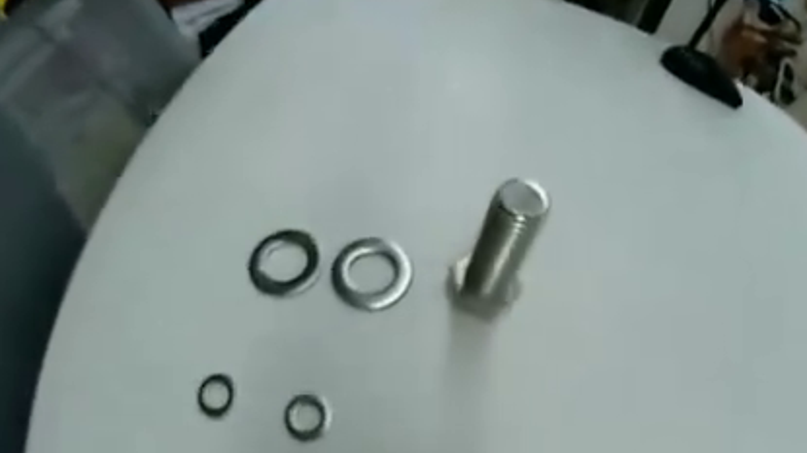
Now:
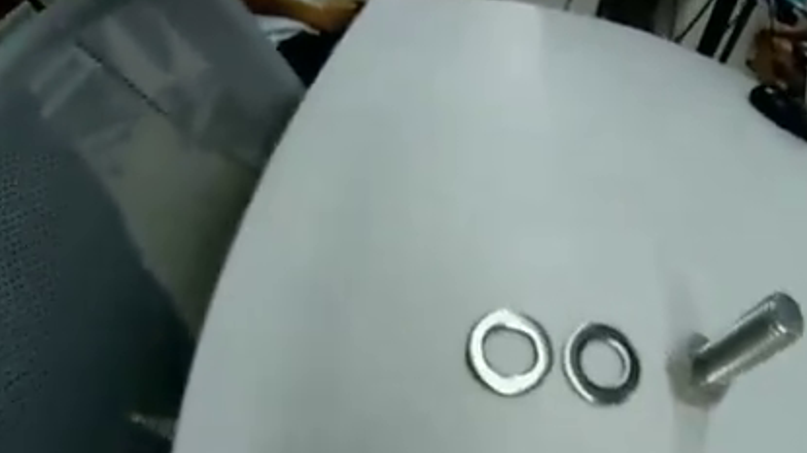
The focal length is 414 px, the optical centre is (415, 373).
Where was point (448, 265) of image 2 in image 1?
[264, 199]
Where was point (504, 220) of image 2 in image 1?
[325, 160]
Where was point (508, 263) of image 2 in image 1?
[316, 195]
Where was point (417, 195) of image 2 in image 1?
[259, 145]
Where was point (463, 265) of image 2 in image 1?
[277, 198]
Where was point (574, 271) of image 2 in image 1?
[378, 200]
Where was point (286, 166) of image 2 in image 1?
[170, 128]
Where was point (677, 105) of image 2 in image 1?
[568, 62]
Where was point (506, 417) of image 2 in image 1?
[281, 321]
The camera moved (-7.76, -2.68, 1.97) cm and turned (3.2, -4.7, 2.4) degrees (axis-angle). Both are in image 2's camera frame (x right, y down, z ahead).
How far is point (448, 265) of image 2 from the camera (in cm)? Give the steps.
Match in image 1: (264, 199)
Lens distortion: too large to triangulate
Depth ≈ 17.6 cm
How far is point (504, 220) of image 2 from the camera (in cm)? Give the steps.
Match in image 1: (325, 160)
Lens distortion: too large to triangulate
Depth ≈ 18.4 cm
